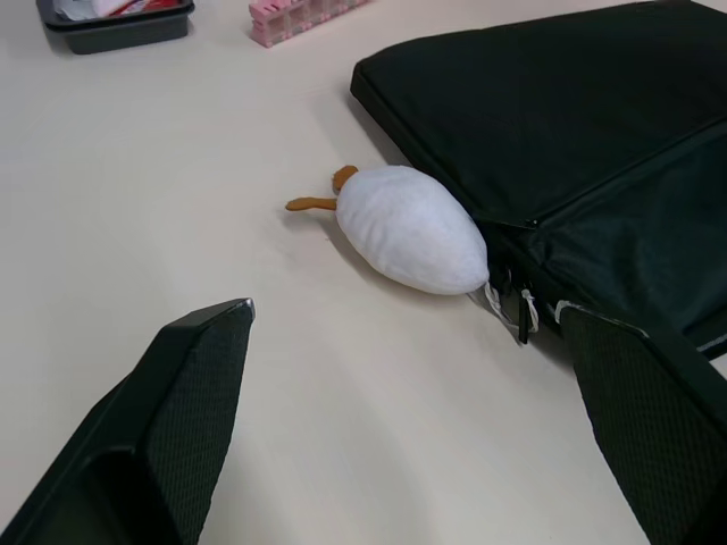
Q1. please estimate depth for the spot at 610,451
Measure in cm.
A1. 8

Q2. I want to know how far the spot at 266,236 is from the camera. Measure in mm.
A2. 258

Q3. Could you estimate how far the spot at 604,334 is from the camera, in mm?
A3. 83

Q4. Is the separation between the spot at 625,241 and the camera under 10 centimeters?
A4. No

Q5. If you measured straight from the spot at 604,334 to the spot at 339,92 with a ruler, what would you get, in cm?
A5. 32

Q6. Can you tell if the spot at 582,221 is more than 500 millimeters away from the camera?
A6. No

